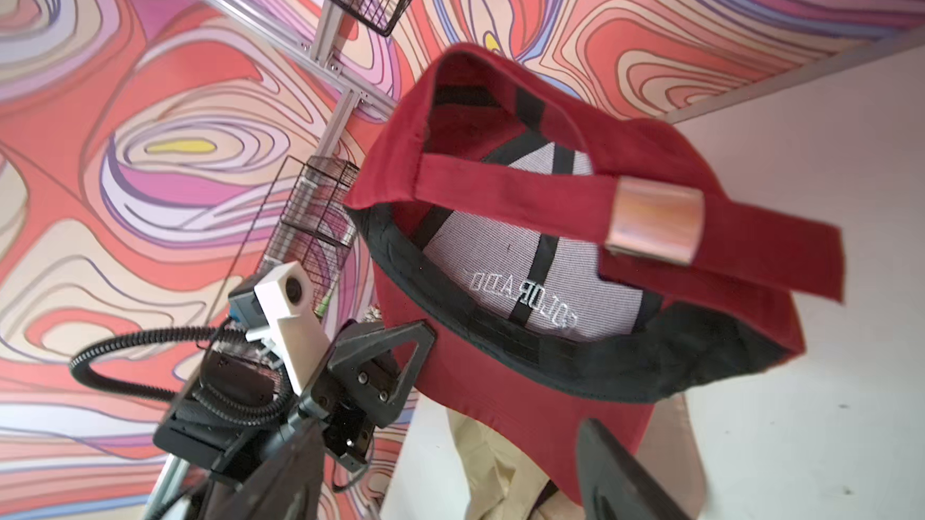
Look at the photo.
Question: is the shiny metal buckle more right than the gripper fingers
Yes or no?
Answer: Yes.

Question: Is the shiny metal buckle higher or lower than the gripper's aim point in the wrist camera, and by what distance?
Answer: In the tool frame, the up-or-down offset from the tool line to the shiny metal buckle is 5.1 cm up.

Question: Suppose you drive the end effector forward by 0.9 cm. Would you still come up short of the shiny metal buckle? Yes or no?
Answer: Yes.

